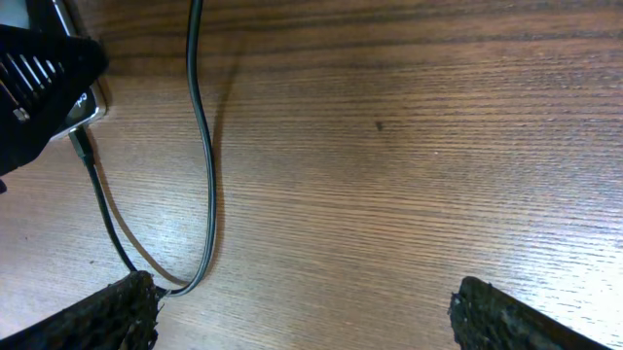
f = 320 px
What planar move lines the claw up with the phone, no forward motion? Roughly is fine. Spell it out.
left seventeen centimetres, up eight centimetres
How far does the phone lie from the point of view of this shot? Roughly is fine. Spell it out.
twenty centimetres
